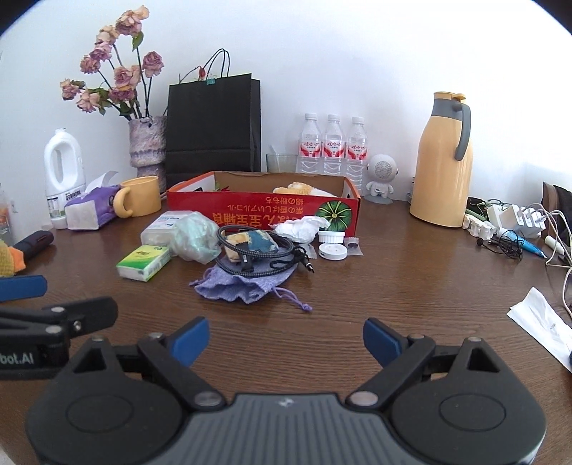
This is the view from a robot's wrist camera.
The photo places the spot at (166, 286) at a depth of 29.2 cm.
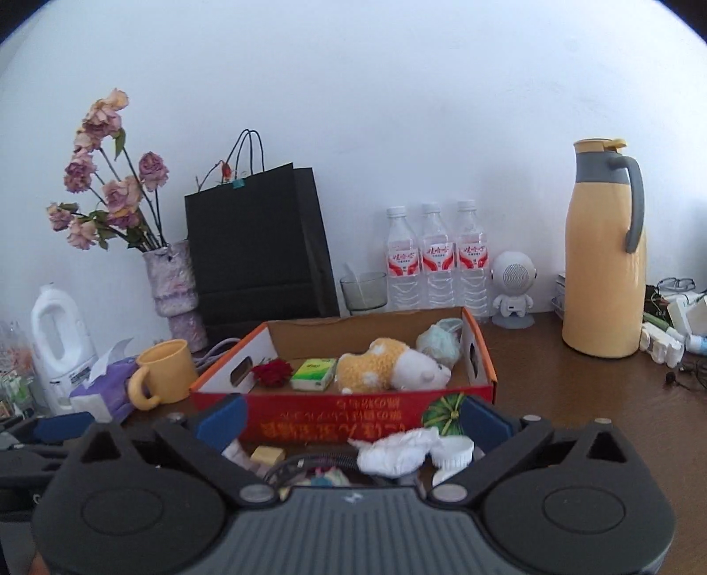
The photo places the spot at (374, 102) at a depth of 52.3 cm.
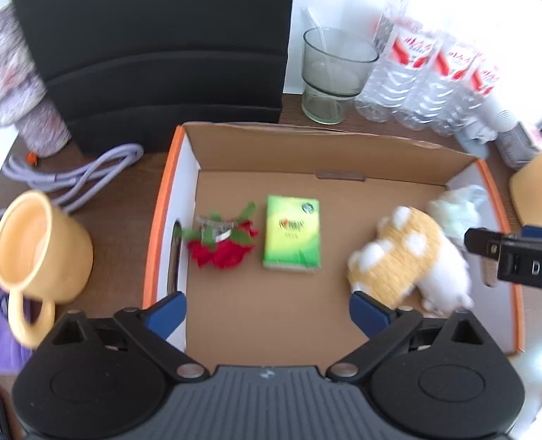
The photo places the spot at (154, 310) at a depth of 10.2 cm.
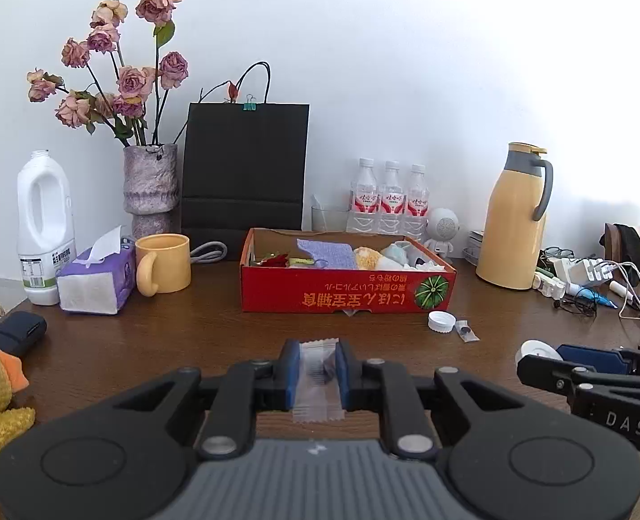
The photo places the spot at (259, 367) at a depth of 9.8 cm.
